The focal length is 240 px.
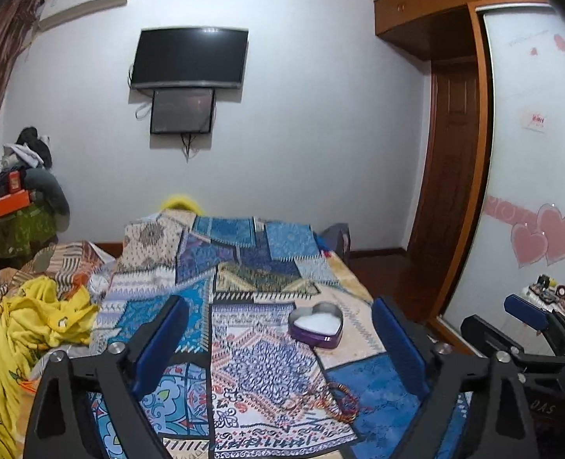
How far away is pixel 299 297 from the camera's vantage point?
0.506 metres

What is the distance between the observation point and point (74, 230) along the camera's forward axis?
4.179ft

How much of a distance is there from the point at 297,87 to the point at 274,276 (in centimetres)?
141.0

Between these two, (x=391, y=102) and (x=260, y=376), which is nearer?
(x=260, y=376)

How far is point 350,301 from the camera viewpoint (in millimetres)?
503

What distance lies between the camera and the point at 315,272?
819mm

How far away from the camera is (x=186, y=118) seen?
49.77 inches

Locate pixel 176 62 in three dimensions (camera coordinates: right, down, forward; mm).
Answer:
(-644, -1029, 1106)

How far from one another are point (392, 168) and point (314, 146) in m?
0.787

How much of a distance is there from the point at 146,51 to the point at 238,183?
112.7 centimetres

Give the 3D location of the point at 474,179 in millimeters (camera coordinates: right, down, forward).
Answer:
(978, -256, 919)

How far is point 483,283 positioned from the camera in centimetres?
88.5

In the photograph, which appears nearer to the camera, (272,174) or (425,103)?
(272,174)

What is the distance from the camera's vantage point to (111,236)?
4.601 feet

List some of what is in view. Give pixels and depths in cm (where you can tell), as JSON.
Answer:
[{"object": "purple heart-shaped tin", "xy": [316, 325], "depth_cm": 40.2}, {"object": "cluttered stand", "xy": [22, 211]}, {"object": "television", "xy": [190, 58], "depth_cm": 112.6}, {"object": "yellow cloth", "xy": [26, 332]}, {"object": "patterned bedspread", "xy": [241, 277], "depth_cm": 53.0}]

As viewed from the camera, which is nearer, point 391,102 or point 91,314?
point 91,314

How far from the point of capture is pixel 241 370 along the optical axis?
1.021ft

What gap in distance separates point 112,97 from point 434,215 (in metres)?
2.664
